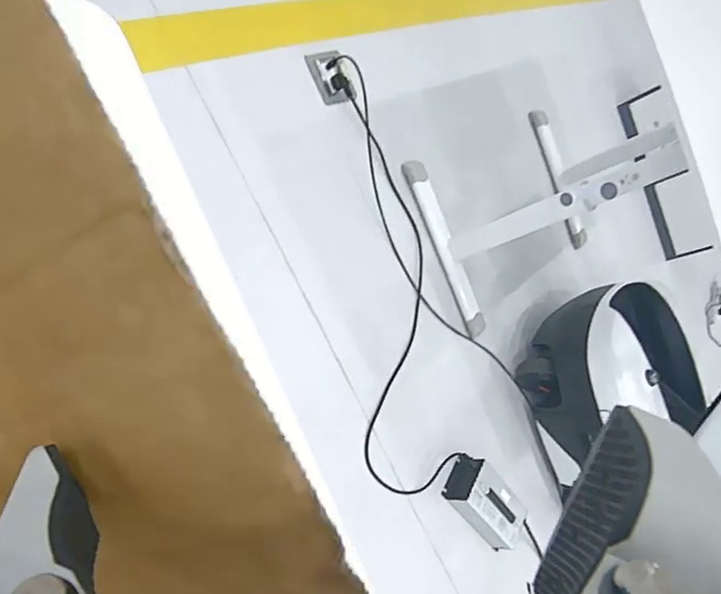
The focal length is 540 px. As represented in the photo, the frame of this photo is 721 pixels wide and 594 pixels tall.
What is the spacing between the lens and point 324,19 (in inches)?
52.88

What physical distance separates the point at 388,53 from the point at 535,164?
59.9 cm

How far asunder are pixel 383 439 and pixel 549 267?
0.875 metres

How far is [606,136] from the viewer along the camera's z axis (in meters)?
2.089

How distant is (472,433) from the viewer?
1.297m

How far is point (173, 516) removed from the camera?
11.0 cm

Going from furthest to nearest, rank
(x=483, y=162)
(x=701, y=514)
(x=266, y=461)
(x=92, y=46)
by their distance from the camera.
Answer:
(x=483, y=162) → (x=92, y=46) → (x=266, y=461) → (x=701, y=514)

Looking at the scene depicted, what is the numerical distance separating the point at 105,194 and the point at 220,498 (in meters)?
0.066

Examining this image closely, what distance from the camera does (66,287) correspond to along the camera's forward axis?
0.372 feet

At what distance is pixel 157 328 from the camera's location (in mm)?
110

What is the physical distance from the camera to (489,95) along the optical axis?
1674 millimetres

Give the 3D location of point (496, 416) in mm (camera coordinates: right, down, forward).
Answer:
(350, 326, 1363)

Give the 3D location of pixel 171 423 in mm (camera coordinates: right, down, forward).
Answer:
(-41, 28, 112)

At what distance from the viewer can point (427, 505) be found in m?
1.170

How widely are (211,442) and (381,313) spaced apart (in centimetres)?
112.1

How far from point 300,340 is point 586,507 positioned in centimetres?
101.4

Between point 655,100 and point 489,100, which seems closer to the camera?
point 489,100

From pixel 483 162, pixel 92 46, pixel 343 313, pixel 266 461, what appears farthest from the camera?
pixel 483 162

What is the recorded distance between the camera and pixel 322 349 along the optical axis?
1110 mm

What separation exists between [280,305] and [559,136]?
1.271 metres

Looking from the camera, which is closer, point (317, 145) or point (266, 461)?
point (266, 461)

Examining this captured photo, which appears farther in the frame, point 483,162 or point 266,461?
point 483,162

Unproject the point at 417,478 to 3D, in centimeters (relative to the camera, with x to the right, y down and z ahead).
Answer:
(12.6, 42.5, 116.9)
